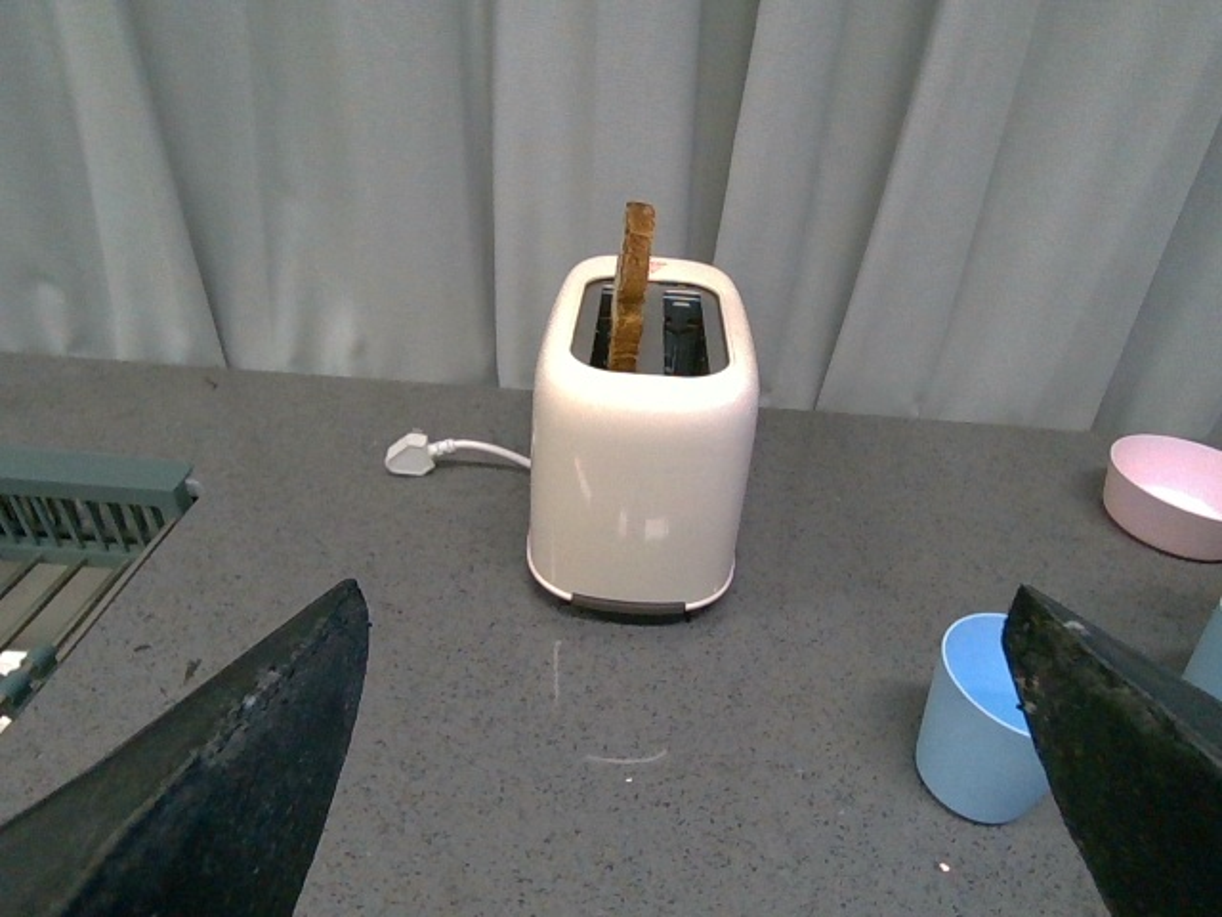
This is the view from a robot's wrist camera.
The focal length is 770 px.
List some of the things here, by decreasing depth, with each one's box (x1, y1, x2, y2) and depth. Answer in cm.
- pink bowl: [1104, 434, 1222, 562], 64.2 cm
- green dish rack: [0, 445, 193, 728], 60.7 cm
- light blue cup: [1184, 604, 1222, 699], 44.5 cm
- cream toaster: [527, 256, 758, 617], 42.7 cm
- brown bread slice: [607, 203, 655, 373], 39.5 cm
- light blue cup: [915, 613, 1048, 823], 35.8 cm

